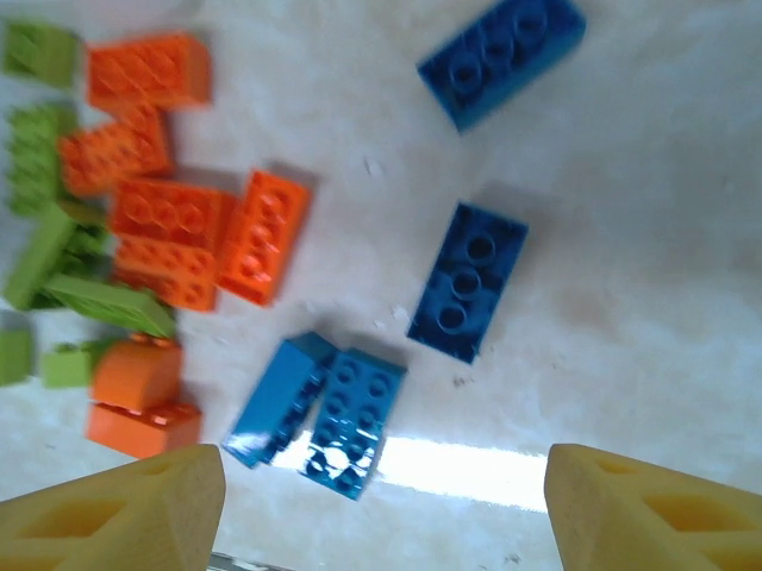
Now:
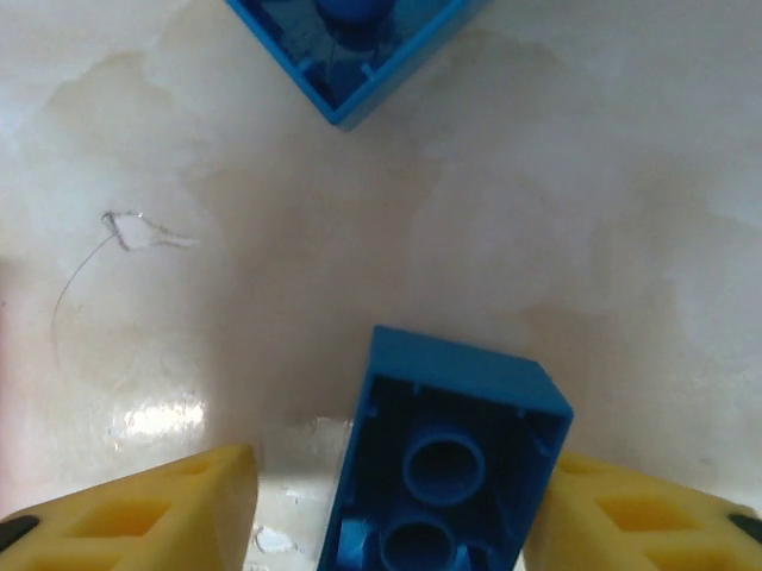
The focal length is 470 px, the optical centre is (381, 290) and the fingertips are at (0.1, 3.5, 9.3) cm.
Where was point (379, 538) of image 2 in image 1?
[450, 280]
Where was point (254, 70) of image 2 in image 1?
[431, 114]
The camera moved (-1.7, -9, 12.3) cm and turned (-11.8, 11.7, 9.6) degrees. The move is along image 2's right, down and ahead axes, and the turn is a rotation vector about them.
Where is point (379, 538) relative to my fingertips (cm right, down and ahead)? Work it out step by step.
In image 1: (450, 280)
Lens distortion: small
Without the rotation = (450, 280) rotated by (11.8, -11.7, -9.6) degrees = (343, 178)
Parallax in y = 178 - 538 = -360 px
Pixels from centre = 178 - 290 = -112 px
Depth = (focal length * move down - pixels from centre * move ahead) / parallax = (470 * (-9) - (-112) * 12.3) / (-360) = (-4230 - (-1377.6)) / (-360) = -2852.4 / (-360) = 7.9 cm
Right of the camera = (x - centre x) * depth / focal length = (379 - 381) * 7.9 / 470 = 0.0 cm
Down from the camera = (y - centre y) * depth / focal length = (538 - 290) * 7.9 / 470 = 4.2 cm
From the fingertips = (right, down, depth) - fingertips = (0.0, 4.2, 7.9) - (0.1, 3.5, 9.3) = (-0.1, 0.7, -1.4) cm
Is that point where the fingertips would close? yes
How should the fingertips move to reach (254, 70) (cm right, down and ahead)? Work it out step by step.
In image 1: (431, 114)
Lens distortion: small
Without the rotation = (431, 114) rotated by (11.8, -11.7, -9.6) degrees = (293, -7)
Parallax in y = -7 - 70 = -77 px
Pixels from centre = -7 - 290 = -297 px
Depth = (focal length * move down - pixels from centre * move ahead) / parallax = (470 * (-9) - (-297) * 12.3) / (-77) = (-4230 - (-3653.1)) / (-77) = -576.9 / (-77) = 7.5 cm
Right of the camera = (x - centre x) * depth / focal length = (254 - 381) * 7.5 / 470 = -2.0 cm
Down from the camera = (y - centre y) * depth / focal length = (70 - 290) * 7.5 / 470 = -3.5 cm
From the fingertips = (right, down, depth) - fingertips = (-2.0, -3.5, 7.5) - (0.1, 3.5, 9.3) = (-2.1, -7.0, -1.8) cm
Is that point where the fingertips would close? no
